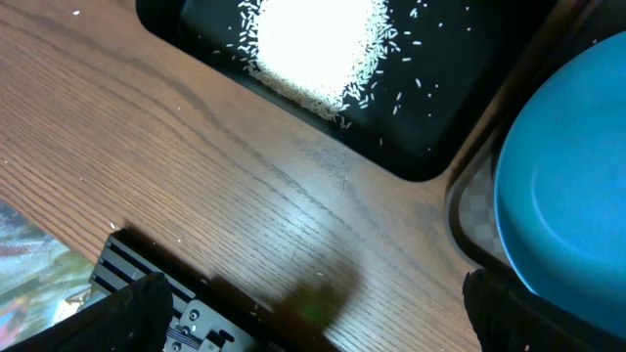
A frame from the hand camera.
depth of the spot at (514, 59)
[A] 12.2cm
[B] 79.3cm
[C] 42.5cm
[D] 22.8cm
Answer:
[D]
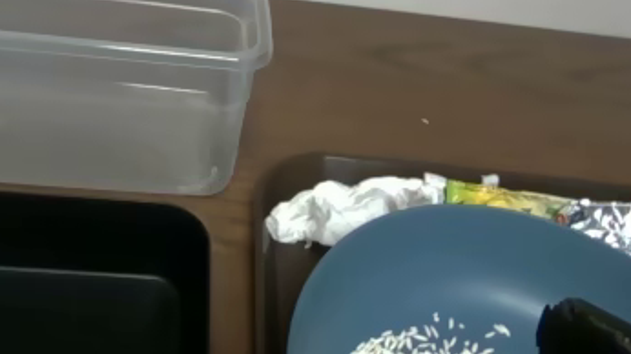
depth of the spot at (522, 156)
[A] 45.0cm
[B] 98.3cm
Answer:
[A]
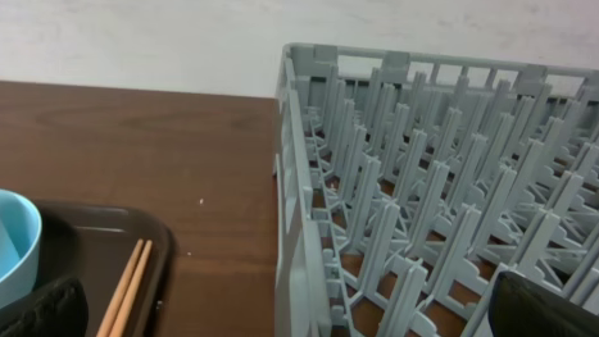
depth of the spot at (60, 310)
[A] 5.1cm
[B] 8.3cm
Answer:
[B]
